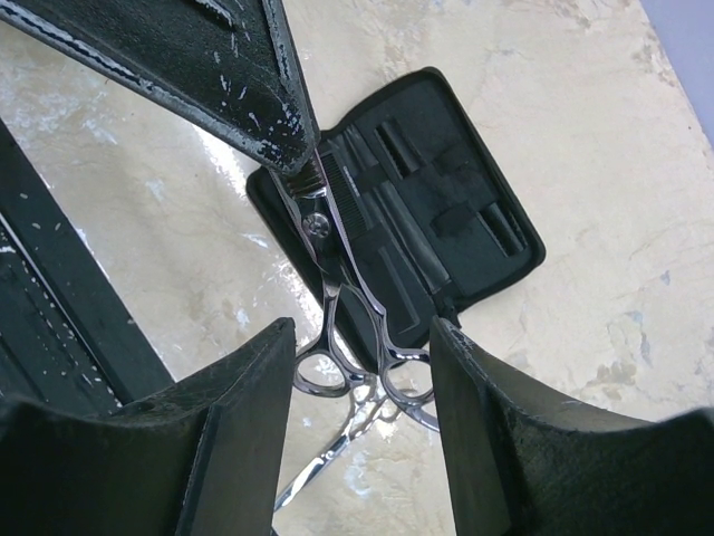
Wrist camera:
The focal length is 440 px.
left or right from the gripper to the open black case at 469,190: right
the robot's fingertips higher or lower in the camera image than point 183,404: higher
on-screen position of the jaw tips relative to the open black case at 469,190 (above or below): below
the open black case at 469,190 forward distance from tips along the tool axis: 24.5 cm
